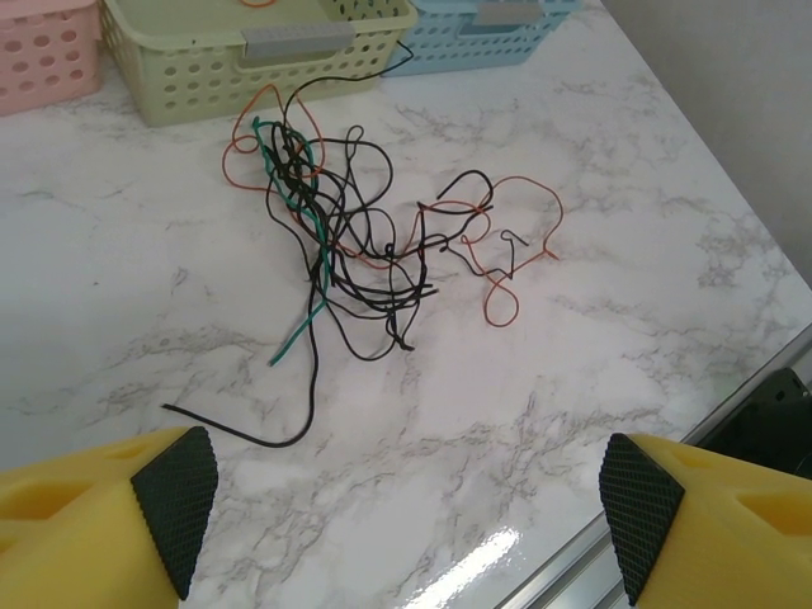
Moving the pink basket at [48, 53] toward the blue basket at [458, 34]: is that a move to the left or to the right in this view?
right
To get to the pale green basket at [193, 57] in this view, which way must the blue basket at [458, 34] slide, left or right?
left
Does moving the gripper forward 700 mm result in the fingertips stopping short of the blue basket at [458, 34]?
no
